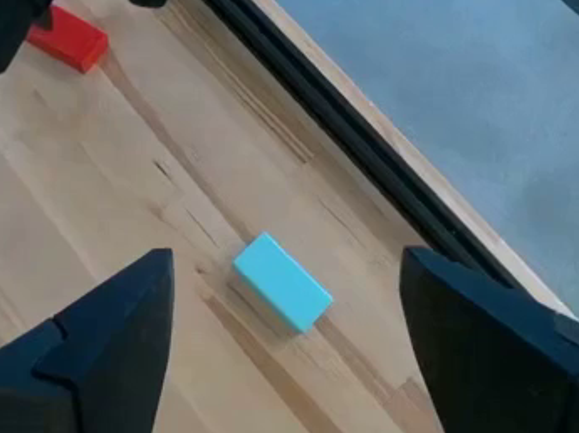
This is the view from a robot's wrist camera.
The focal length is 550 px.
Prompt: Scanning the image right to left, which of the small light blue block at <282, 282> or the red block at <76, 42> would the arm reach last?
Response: the red block

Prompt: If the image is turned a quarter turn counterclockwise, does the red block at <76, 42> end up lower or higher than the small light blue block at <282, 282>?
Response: lower

